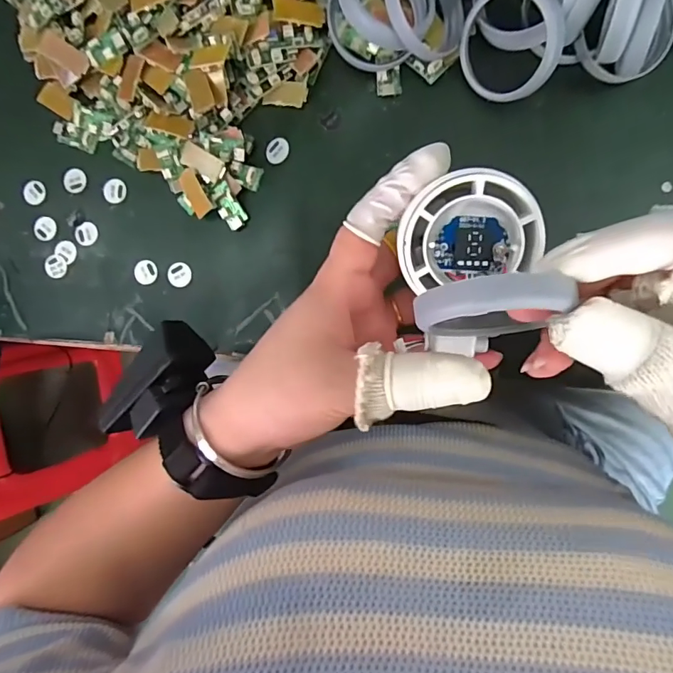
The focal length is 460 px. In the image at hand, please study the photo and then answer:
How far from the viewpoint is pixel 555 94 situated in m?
0.288

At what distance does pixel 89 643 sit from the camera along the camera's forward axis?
23.2 centimetres

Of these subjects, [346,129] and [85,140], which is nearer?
[346,129]

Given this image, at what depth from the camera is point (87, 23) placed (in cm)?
32.3

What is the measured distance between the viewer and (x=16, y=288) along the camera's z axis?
35.0 centimetres

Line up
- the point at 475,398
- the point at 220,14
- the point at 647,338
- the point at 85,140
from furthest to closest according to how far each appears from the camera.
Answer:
1. the point at 85,140
2. the point at 220,14
3. the point at 475,398
4. the point at 647,338

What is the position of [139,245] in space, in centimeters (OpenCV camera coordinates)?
(-14.1, -6.5, 33.3)

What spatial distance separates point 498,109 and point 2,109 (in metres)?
0.356

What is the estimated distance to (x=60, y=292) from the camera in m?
0.341

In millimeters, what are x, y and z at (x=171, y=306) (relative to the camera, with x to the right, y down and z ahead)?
(-116, -21, 326)

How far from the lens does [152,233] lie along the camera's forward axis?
332mm

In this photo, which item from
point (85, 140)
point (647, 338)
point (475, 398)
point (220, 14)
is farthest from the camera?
point (85, 140)

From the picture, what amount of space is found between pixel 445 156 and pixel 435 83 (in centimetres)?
12.5

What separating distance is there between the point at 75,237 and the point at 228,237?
0.385ft

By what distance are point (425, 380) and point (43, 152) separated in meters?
0.336

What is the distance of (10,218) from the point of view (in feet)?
1.147

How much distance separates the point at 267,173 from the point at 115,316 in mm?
149

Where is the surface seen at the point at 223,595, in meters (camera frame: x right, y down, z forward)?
(-0.045, 0.104, 0.186)

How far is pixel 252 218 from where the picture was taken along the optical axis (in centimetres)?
31.6

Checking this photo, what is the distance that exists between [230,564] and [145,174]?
0.871 feet

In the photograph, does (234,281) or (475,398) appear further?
(234,281)

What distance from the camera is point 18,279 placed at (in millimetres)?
349
